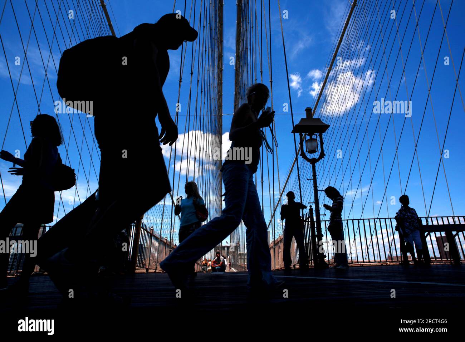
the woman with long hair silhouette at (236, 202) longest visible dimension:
1.69 m.
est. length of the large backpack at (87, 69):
0.45 m.
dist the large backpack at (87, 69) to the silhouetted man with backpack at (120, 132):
0.40 m.
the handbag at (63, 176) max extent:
0.33 m.
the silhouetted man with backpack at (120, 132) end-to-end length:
1.46 m.
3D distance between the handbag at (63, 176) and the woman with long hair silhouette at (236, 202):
1.71 m.
